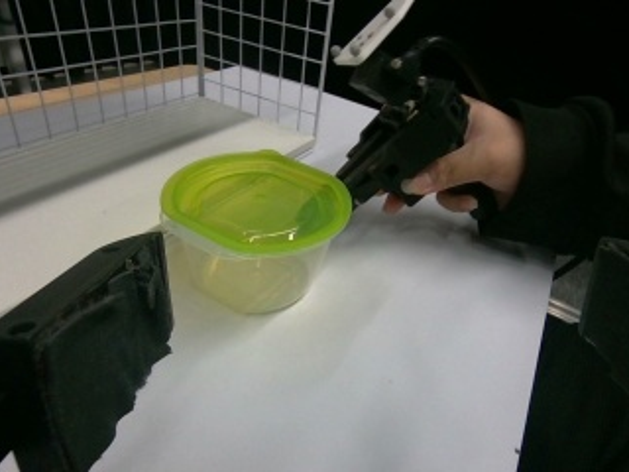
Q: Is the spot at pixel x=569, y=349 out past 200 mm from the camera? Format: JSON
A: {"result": true}
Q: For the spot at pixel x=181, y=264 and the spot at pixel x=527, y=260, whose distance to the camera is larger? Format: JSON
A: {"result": "spot at pixel x=527, y=260"}
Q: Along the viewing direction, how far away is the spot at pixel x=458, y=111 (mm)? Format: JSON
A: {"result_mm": 275}
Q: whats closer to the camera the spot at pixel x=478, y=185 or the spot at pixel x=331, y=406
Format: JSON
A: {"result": "spot at pixel x=331, y=406"}
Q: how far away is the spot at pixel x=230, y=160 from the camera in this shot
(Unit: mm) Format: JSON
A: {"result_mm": 280}
